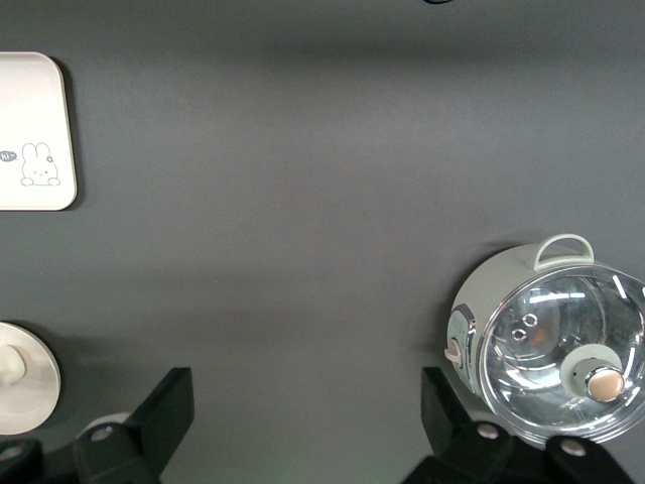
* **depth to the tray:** 564 mm.
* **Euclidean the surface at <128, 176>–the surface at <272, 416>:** 445 mm.
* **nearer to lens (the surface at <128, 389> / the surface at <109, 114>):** The surface at <109, 114>.
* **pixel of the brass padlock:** No brass padlock in view.
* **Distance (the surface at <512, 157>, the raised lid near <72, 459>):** No raised lid in view.
